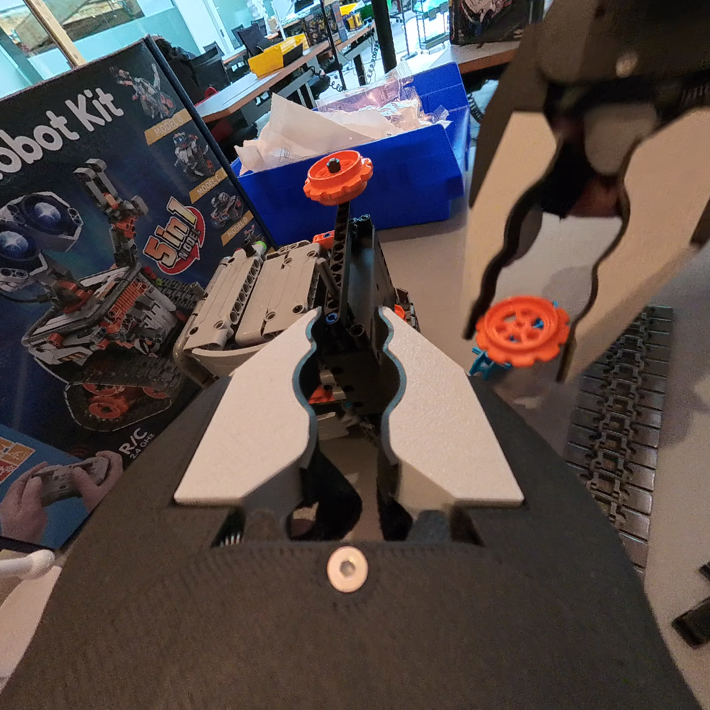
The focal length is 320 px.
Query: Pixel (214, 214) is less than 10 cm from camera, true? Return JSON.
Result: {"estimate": false}
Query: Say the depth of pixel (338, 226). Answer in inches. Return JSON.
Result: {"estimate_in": 6.8}
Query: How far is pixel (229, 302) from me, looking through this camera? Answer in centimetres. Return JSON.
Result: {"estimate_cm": 17.6}
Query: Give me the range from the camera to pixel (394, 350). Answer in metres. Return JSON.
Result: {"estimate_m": 0.105}
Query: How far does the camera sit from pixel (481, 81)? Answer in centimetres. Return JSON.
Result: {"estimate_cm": 122.4}
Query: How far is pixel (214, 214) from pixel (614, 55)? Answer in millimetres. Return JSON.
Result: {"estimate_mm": 282}
